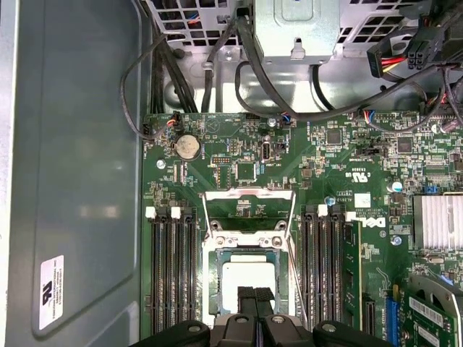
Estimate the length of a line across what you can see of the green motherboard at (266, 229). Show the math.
Actual size: about 22.6 cm
Edges: (142, 228), (414, 231)
Size in pixels = sqrt((414 - 142)^2 + (231 - 228)^2) = 272 px
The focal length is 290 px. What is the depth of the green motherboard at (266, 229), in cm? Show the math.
Distance = focal length * actual size / size in pixels = 290 * 22.6 / 272 = 24.1 cm
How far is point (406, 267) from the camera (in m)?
0.230
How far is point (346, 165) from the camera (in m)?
0.238
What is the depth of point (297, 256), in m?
0.234
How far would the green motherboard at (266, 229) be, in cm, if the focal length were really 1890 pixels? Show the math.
Distance = focal length * actual size / size in pixels = 1890 * 22.6 / 272 = 157.0 cm
